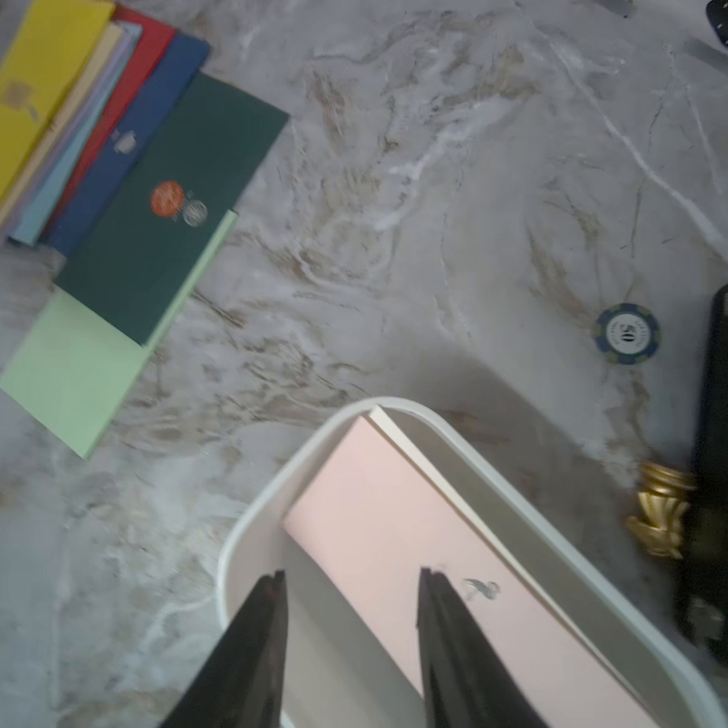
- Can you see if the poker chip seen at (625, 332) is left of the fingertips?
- no
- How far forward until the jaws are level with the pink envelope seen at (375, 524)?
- 104 mm in the pointing direction.
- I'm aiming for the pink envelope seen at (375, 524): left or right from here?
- right
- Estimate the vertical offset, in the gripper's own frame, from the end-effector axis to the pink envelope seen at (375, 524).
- Go 89 mm down.
